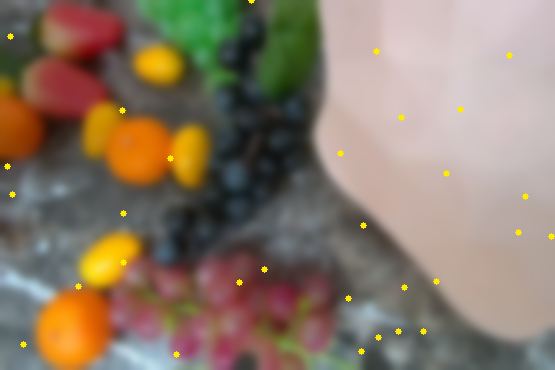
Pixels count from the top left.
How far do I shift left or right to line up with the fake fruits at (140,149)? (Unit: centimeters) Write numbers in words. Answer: Left: eleven centimetres.
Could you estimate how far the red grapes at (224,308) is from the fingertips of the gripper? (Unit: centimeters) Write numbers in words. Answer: Eight centimetres.
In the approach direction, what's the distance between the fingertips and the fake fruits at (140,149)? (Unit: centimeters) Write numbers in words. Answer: Thirteen centimetres.
